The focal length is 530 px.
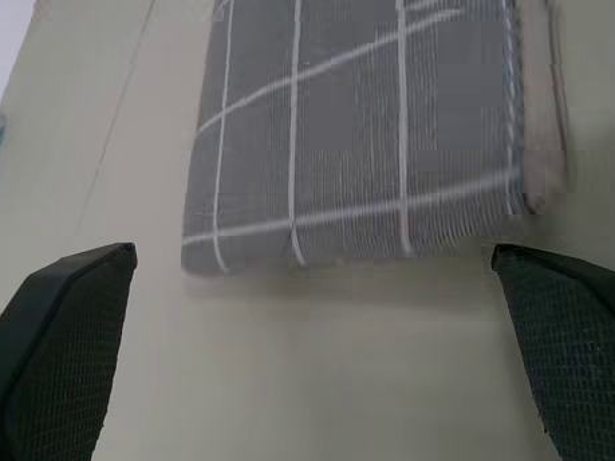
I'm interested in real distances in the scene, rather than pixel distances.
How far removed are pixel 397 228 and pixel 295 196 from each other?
34 mm

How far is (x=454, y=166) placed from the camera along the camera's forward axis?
10.0 cm

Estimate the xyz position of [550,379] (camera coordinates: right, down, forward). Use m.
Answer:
(0.037, 0.023, 0.085)

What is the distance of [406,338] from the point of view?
121 millimetres

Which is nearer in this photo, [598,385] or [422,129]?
[598,385]

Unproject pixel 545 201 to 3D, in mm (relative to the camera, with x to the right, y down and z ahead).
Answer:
(43, -5, 98)

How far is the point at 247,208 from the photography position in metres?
0.151

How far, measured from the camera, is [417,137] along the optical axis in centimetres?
10.8

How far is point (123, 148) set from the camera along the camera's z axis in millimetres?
289

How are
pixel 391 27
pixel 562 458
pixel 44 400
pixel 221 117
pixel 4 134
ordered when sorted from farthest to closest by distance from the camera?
1. pixel 4 134
2. pixel 221 117
3. pixel 391 27
4. pixel 562 458
5. pixel 44 400

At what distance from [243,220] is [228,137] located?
0.107 feet

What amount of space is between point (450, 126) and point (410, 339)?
4.7 centimetres

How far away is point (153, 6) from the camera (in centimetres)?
31.9

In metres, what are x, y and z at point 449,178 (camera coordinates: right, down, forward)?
(0.026, -0.010, 0.100)

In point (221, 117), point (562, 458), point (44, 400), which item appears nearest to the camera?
point (44, 400)

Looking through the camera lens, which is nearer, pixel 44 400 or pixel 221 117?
pixel 44 400

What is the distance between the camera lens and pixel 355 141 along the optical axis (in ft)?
0.400

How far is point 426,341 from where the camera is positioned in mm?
116

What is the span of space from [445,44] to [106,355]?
87mm

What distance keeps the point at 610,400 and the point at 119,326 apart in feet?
0.243

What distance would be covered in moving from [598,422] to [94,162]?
11.85 inches

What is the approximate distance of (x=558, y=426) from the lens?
8.3 cm
